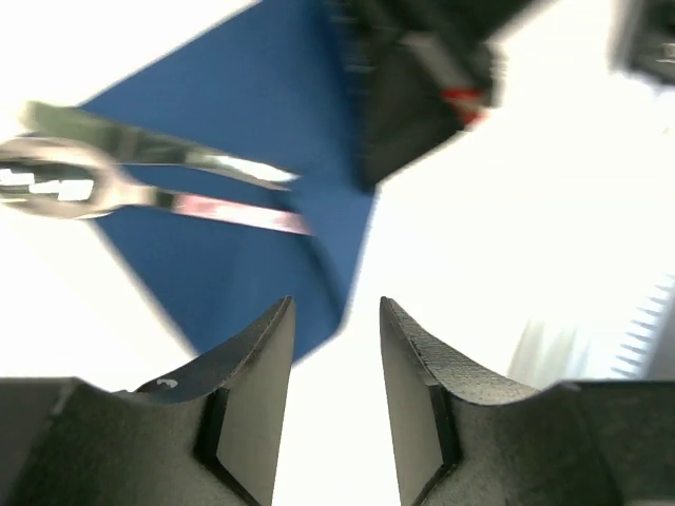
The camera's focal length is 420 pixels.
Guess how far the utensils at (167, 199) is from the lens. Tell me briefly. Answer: Roughly 241 mm.
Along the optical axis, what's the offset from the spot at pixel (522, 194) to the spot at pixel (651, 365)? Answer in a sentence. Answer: The spot at pixel (651, 365) sits 60 mm further back.
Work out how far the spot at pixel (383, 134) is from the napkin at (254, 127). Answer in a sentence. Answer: I'd say 79 mm.
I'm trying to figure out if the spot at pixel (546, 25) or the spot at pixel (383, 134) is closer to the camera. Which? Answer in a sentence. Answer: The spot at pixel (383, 134) sits closer.
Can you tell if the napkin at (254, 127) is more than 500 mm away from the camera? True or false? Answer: False.
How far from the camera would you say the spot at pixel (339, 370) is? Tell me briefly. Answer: Depth: 296 mm.
